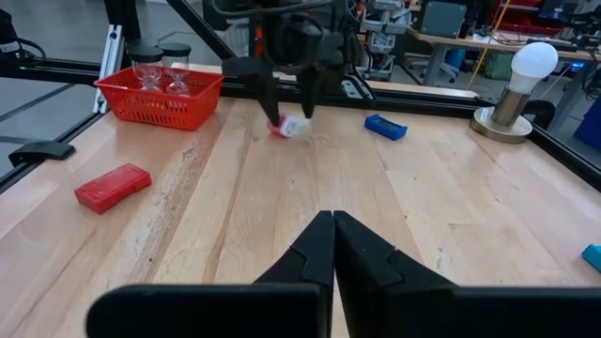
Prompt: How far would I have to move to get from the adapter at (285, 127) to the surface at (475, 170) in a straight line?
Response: 28.5 cm or so.

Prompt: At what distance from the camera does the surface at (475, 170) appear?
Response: Its depth is about 43.4 cm.

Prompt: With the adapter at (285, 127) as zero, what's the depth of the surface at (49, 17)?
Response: Roughly 247.6 cm farther from the camera.

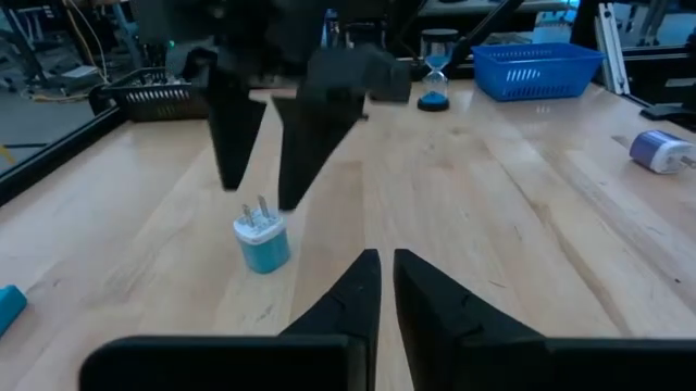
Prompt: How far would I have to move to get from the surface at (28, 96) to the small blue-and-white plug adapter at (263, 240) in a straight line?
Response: 453.7 cm or so.

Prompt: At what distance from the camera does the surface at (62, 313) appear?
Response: Its depth is about 22.3 cm.

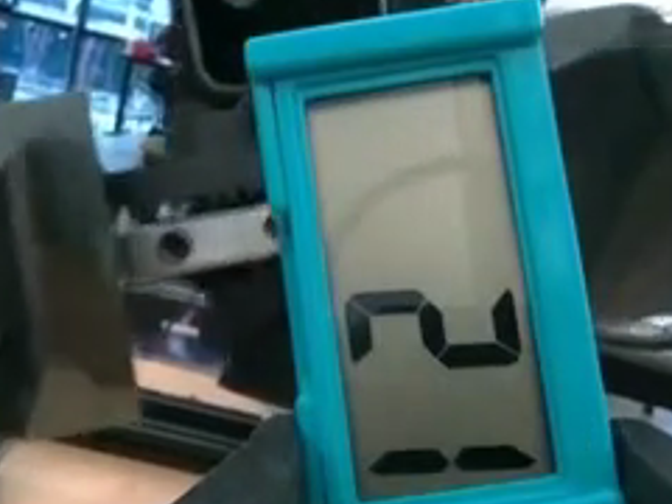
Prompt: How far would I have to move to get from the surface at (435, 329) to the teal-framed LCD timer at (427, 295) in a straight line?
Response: 0.4 cm or so.

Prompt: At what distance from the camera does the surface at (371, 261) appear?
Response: Its depth is about 10.7 cm.

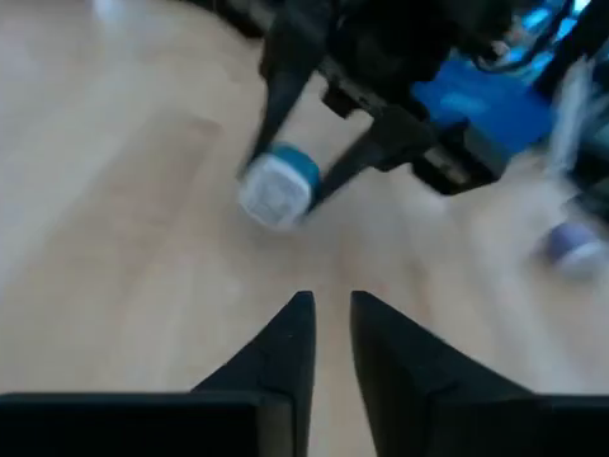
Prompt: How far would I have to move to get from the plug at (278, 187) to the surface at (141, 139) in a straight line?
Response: 12.5 cm or so.

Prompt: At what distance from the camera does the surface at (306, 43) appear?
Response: Its depth is about 19.6 cm.

